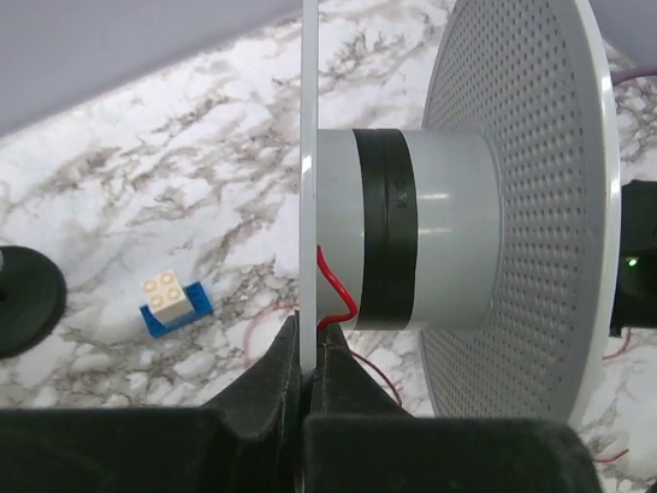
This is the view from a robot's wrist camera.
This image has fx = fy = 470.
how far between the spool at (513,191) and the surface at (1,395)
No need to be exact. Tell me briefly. Around 50 cm, point to point.
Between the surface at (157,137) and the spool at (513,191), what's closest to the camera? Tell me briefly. The spool at (513,191) is in front.
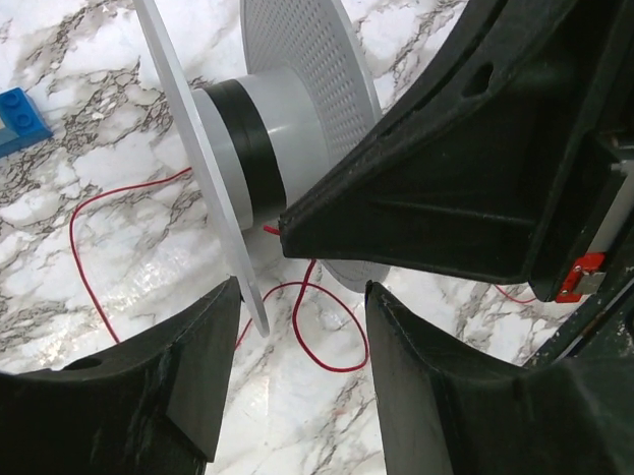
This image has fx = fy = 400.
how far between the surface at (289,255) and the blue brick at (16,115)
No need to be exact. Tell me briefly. Around 25 cm, point to point.
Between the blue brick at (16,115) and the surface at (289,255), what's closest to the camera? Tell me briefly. The surface at (289,255) is in front.
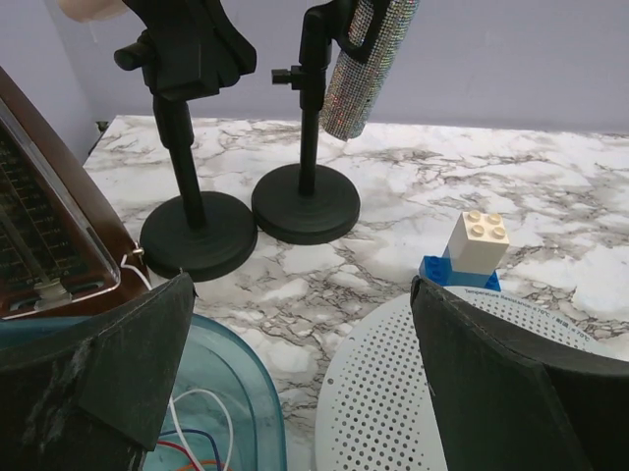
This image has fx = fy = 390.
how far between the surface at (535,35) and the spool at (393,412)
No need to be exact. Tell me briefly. Around 49 cm, point to point.
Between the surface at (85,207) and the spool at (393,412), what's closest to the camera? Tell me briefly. The spool at (393,412) is in front.
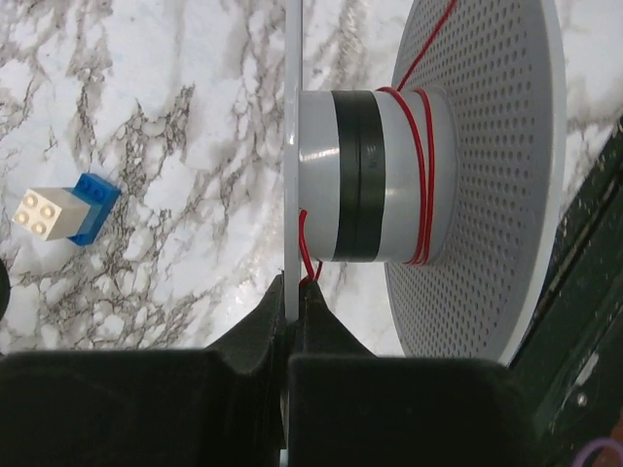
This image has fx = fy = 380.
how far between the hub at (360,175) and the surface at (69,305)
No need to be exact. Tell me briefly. Around 38 cm, point to point.
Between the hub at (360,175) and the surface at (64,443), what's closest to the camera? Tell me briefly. The surface at (64,443) is in front.
